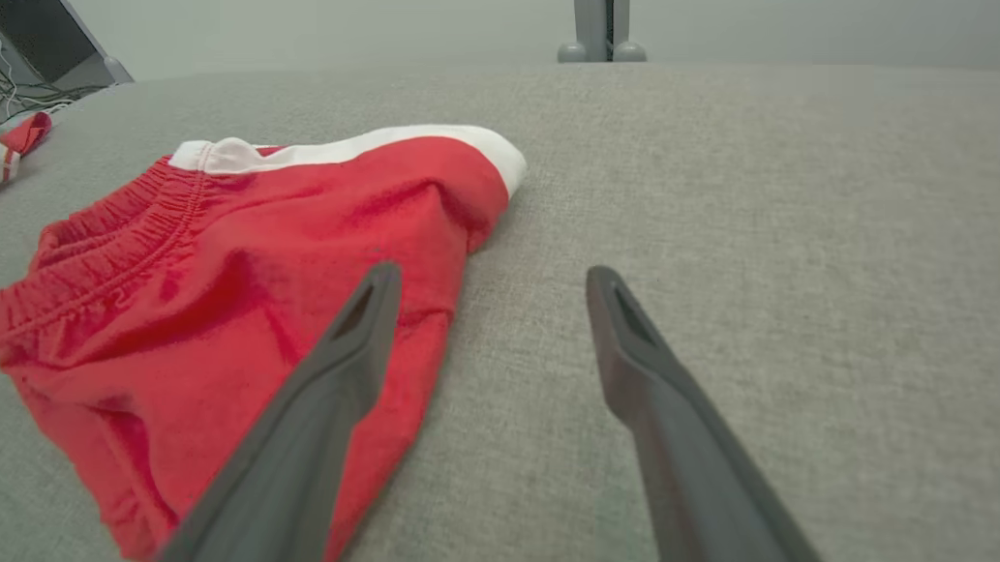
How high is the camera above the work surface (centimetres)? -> 13.3
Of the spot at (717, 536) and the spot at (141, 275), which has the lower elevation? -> spot at (141, 275)
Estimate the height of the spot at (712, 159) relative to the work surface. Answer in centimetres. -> 0.0
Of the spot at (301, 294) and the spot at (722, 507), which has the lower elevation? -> spot at (301, 294)
